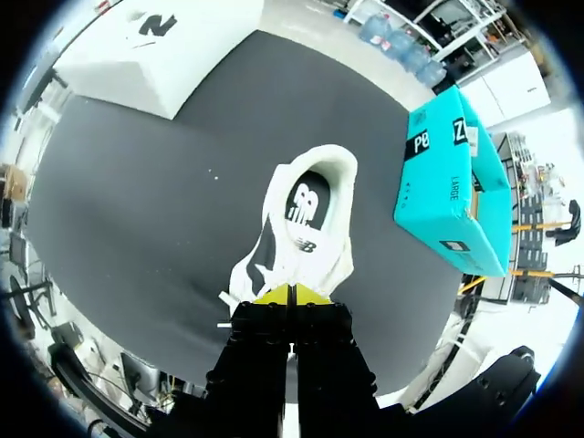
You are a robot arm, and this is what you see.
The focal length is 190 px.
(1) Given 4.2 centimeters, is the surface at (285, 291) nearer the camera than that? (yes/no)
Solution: no
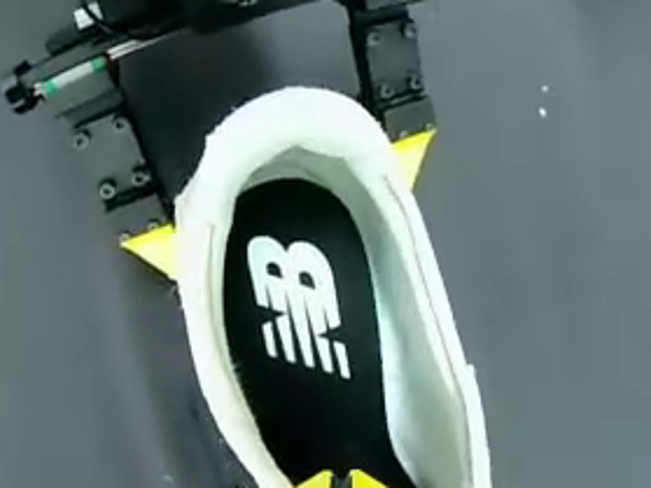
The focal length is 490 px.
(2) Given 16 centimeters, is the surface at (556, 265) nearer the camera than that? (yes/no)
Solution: no
